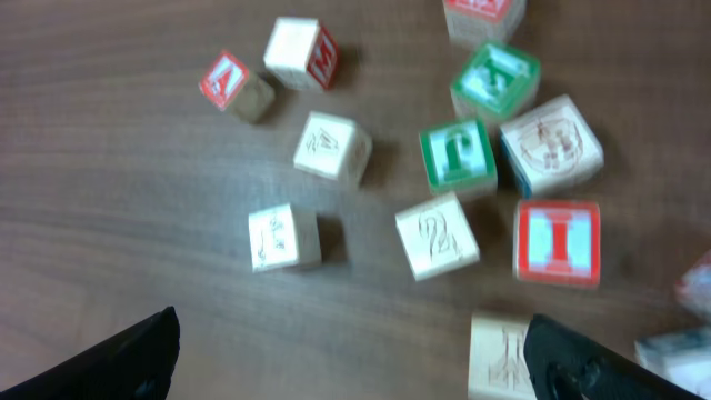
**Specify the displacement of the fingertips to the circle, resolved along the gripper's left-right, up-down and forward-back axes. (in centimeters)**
right by 8.5, up by 2.8, forward by 7.7

